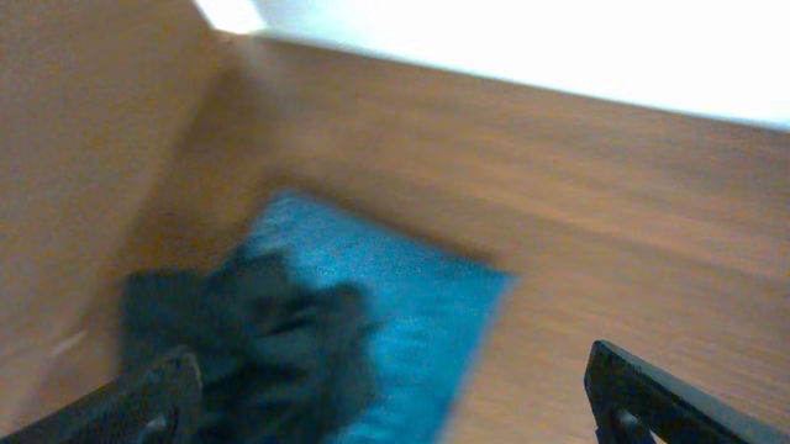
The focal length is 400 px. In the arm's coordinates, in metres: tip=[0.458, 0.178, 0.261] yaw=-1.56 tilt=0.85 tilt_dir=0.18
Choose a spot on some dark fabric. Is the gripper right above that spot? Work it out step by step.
Dark fabric: pixel (273, 333)
Going straight down, the gripper lands at: (450, 376)
Gap right in the picture ≈ -0.134 m
Gap up in the picture ≈ 0.029 m
Picture right, in the arm's axes = (cos(yaw), sin(yaw)) = (cos(-1.56), sin(-1.56)) = (0.011, -1.000)
Picture up, in the arm's axes = (-sin(yaw), cos(yaw)) = (1.000, 0.011)
Move = gap right × picture right + gap up × picture up = -0.134 × (0.011, -1.000) + 0.029 × (1.000, 0.011) = (0.028, 0.134) m
Goal = tip + move = (0.458, 0.178) + (0.028, 0.134) = (0.486, 0.312) m
Distance to move = √(0.028² + 0.134²) = 0.137 m
Lined up (within 0.02 m)? 0.137 ≥ 0.02, so no
